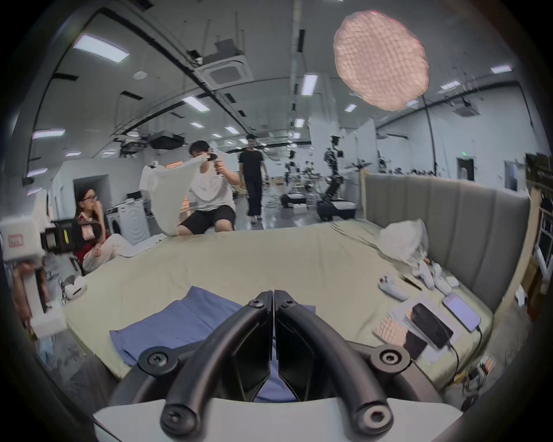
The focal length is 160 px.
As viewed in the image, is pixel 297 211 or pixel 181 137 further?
pixel 181 137

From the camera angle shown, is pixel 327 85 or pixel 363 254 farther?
pixel 327 85

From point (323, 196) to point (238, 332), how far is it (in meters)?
3.016

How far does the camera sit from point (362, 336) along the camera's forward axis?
1.000ft

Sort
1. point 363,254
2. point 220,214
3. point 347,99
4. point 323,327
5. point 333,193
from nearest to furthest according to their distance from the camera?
point 323,327 < point 363,254 < point 220,214 < point 333,193 < point 347,99

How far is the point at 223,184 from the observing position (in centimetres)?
151.1

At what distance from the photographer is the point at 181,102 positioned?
3.746 metres

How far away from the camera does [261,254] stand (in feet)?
2.694

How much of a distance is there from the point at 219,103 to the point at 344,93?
529.2 centimetres

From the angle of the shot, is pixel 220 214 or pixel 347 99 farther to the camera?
pixel 347 99

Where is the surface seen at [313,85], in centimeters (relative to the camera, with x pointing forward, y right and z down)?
(349.2, 103.1, -380.9)

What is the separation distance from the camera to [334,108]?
5152mm

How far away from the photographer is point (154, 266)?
29.17 inches

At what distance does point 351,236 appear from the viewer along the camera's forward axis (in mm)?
902

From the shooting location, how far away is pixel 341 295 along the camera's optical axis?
0.472 metres

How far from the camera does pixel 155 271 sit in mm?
680

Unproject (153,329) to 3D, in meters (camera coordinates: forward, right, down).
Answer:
(0.335, -0.380, 0.332)

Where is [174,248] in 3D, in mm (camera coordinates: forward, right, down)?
(989, -710, 188)

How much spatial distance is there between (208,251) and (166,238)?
635 millimetres

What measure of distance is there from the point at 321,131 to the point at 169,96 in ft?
18.324

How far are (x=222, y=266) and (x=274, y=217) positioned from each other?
303.9 centimetres

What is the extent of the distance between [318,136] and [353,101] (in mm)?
2921

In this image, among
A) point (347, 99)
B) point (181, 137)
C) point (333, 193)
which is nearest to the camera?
point (333, 193)
